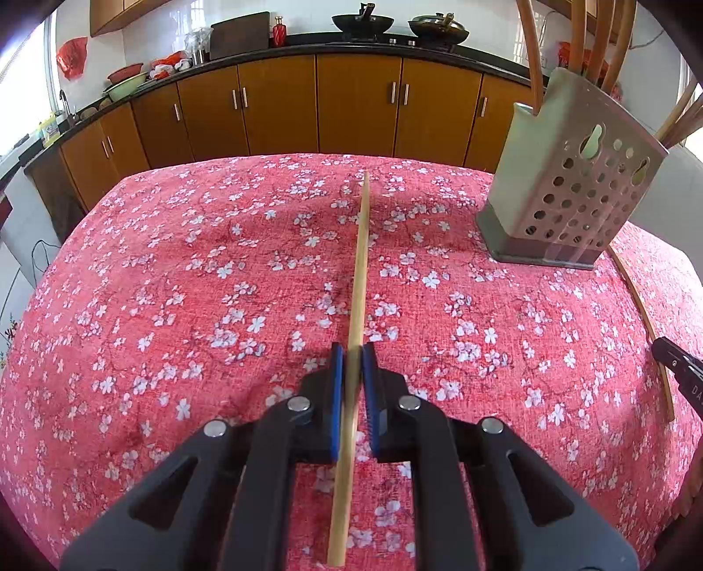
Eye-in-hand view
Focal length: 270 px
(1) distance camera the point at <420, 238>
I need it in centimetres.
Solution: 17.8
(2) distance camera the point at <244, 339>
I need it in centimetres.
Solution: 12.7
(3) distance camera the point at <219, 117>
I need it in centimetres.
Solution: 103.9
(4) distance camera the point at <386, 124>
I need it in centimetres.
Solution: 107.1
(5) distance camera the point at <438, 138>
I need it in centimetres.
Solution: 109.4
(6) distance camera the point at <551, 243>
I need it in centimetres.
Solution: 15.5
